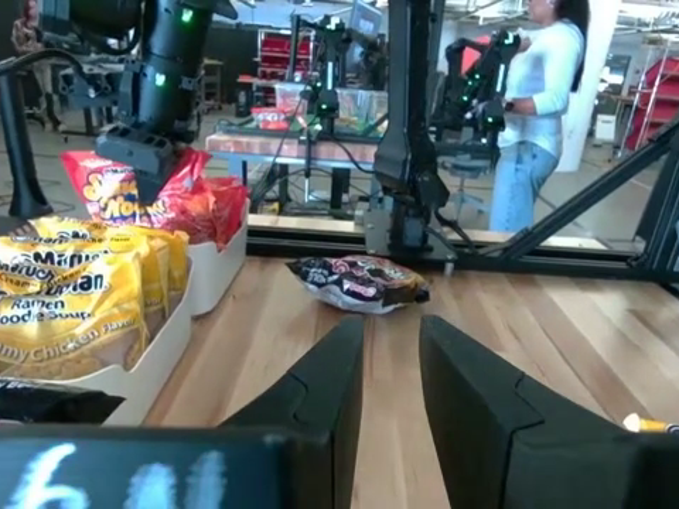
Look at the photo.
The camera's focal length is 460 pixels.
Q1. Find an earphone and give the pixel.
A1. not found

